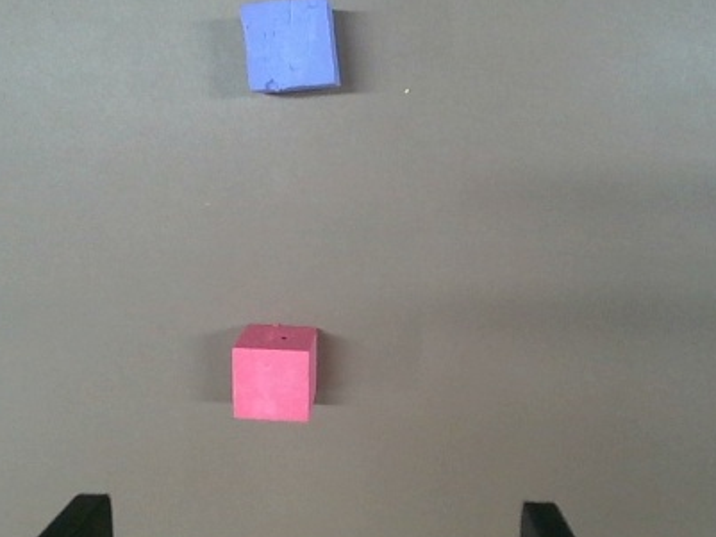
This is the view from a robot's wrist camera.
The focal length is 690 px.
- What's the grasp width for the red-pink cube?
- 6.5 centimeters
